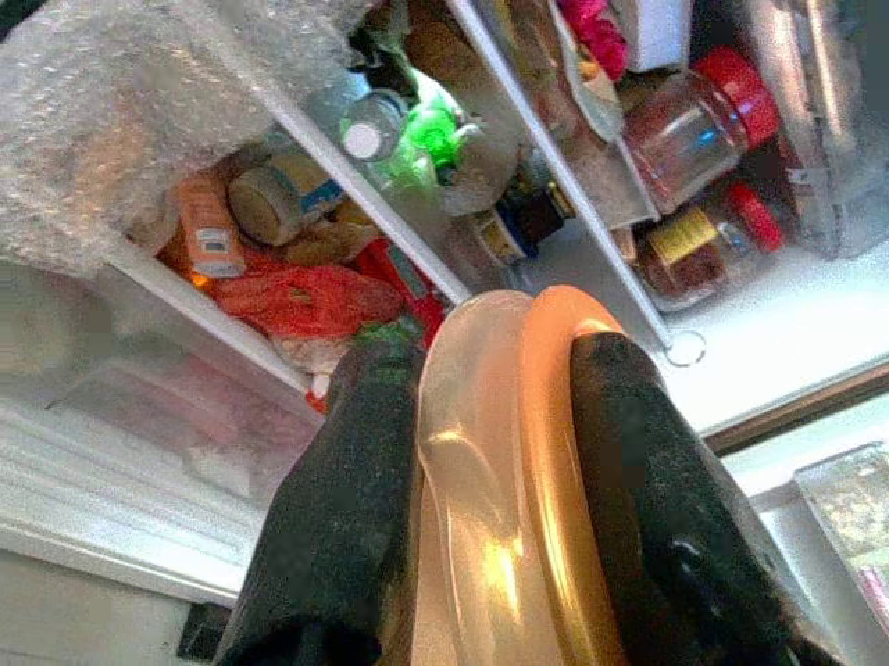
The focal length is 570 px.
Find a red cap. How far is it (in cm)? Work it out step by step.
Position in the image: (724, 65)
Opposite edges: (711, 50), (771, 135)
Size in pixels = sqrt((771 - 711)^2 + (135 - 50)^2) = 104 px
Physical size: about 8.9 cm
Depth = focal length * physical size / size in pixels = 570 * 8.9 / 104 = 48.8 cm
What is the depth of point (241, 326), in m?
0.558
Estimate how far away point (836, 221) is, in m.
0.550
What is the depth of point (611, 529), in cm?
6.3
